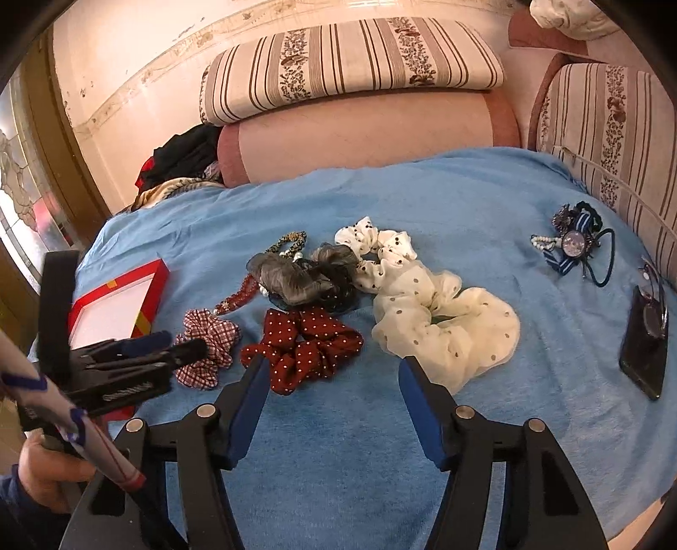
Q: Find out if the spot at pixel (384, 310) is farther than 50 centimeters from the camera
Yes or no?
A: No
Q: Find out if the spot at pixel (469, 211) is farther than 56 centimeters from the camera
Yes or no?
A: No
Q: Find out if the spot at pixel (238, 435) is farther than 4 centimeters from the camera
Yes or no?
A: Yes
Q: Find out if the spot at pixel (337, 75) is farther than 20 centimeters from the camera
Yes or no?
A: Yes
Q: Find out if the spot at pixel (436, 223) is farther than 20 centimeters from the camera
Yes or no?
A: Yes
